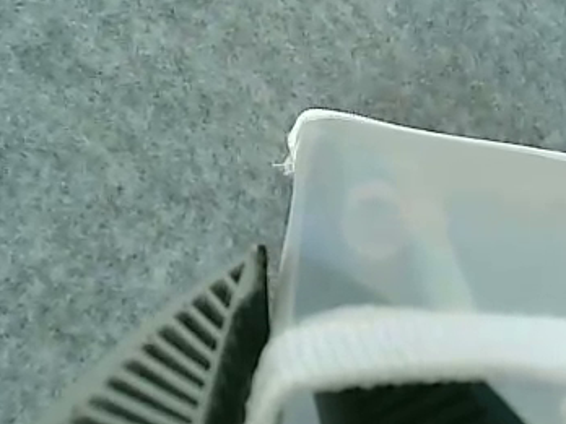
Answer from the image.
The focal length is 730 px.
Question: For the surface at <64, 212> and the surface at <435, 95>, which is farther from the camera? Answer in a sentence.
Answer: That's the surface at <435, 95>.

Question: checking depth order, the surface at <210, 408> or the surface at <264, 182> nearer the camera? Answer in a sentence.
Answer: Pretty sure it's the surface at <210, 408>.

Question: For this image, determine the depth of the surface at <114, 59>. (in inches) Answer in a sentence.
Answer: I'd estimate 10.1 inches.

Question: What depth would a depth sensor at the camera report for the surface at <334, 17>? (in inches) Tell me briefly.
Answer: Depth: 11.0 inches.

